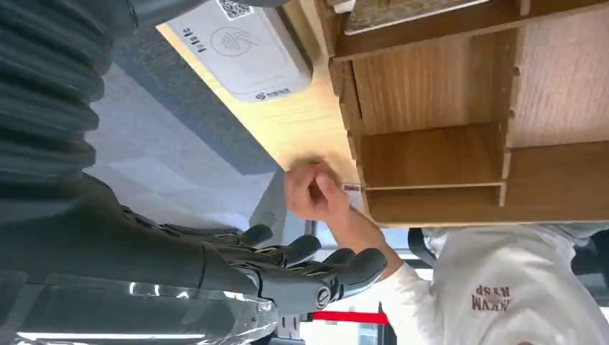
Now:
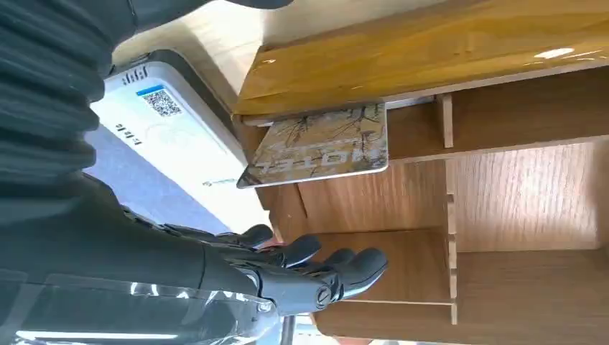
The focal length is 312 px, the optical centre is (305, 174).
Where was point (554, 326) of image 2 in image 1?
[595, 203]
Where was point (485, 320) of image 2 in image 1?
[529, 202]
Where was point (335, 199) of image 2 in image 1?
[391, 98]
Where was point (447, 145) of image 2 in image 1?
[523, 12]
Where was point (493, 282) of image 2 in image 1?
[537, 172]
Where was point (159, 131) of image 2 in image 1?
[225, 36]
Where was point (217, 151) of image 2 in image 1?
[277, 56]
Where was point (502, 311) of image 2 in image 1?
[545, 195]
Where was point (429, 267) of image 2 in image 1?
[480, 156]
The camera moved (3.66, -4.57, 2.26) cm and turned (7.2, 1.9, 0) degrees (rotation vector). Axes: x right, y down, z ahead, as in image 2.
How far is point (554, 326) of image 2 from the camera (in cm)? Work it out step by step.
In image 1: (595, 203)
Lens distortion: small
Corrected for the turn = (595, 203) rotated by (-7.2, -1.9, 0) degrees = (582, 242)
Disparity in y = 242 - 326 = -84 px
Pixels from centre = 242 - 174 = 68 px
Depth = (focal length * move down - pixels from centre * move ahead) / disparity = (312 * (-4.57) - 68 * 2.26) / (-84) = (-1425.84 - 153.68) / (-84) = -1579.52 / (-84) = 18.8 cm
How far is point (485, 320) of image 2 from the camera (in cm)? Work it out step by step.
In image 1: (529, 202)
Lens distortion: small
Corrected for the turn = (529, 202) rotated by (-7.2, -1.9, 0) degrees = (518, 241)
Disparity in y = 241 - 320 = -79 px
Pixels from centre = 241 - 174 = 67 px
Depth = (focal length * move down - pixels from centre * move ahead) / disparity = (312 * (-4.57) - 67 * 2.26) / (-79) = (-1425.84 - 151.42) / (-79) = -1577.26 / (-79) = 20.0 cm
